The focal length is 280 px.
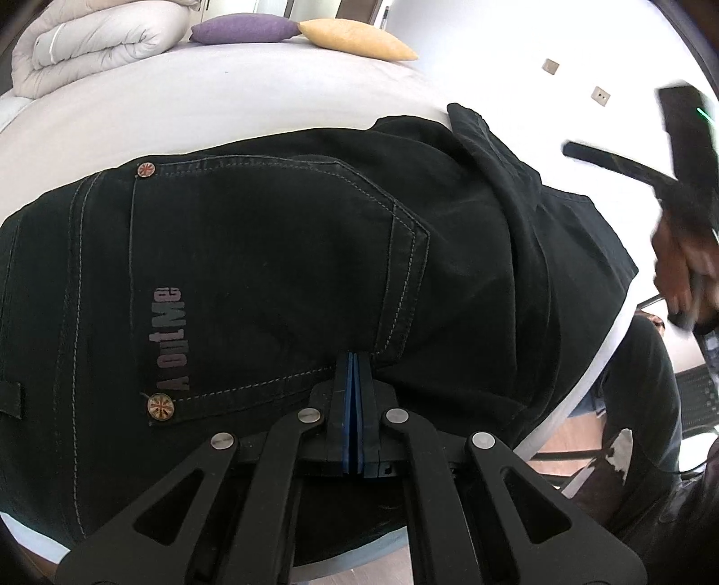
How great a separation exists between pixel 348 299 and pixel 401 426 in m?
0.07

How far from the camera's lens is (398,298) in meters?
0.14

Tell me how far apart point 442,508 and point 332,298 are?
0.337 ft

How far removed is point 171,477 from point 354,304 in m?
0.11

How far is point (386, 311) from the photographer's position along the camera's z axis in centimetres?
13.6

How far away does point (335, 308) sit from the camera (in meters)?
0.13

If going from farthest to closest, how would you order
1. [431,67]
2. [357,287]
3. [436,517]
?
[431,67]
[357,287]
[436,517]

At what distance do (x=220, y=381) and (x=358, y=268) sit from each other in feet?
0.27

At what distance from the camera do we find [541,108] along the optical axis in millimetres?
957

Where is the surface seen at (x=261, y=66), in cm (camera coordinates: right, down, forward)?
(-18.9, -47.9, 42.8)

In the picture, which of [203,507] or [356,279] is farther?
[356,279]

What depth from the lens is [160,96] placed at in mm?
275

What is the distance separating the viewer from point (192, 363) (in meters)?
0.10

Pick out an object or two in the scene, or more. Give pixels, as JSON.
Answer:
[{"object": "bed", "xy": [189, 113]}, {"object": "back pocket", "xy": [270, 270]}]

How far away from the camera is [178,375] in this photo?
101 millimetres

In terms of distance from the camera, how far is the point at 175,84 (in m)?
0.31

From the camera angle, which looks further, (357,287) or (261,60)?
(261,60)

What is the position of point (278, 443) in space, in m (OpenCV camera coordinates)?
(-0.020, 0.042, 0.066)
